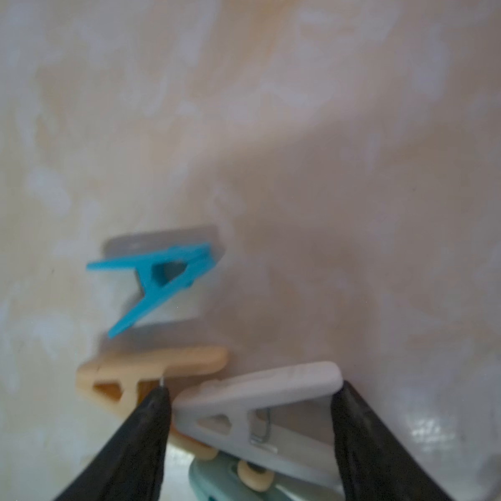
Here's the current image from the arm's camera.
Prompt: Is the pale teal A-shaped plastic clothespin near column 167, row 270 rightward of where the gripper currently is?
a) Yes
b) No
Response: b)

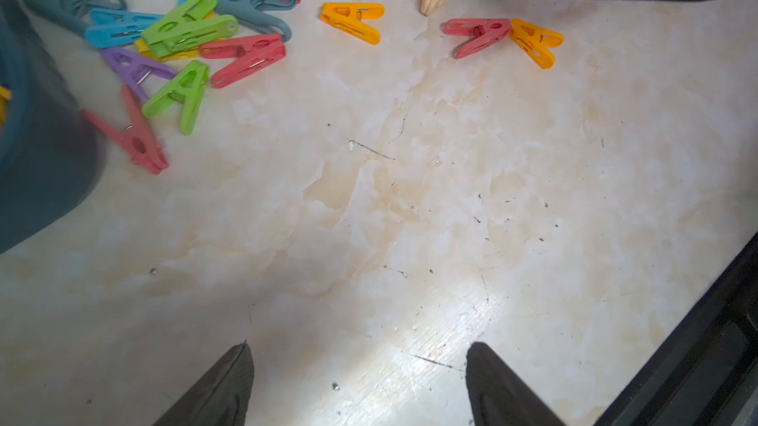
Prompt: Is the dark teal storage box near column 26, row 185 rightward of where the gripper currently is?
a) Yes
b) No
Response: b)

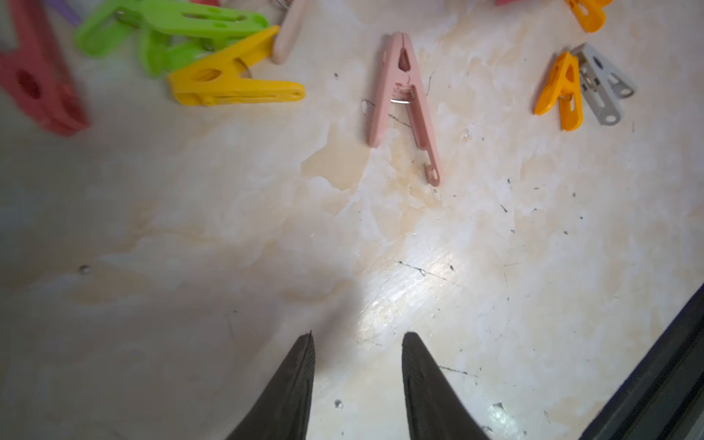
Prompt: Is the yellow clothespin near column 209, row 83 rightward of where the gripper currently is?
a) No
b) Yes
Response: a)

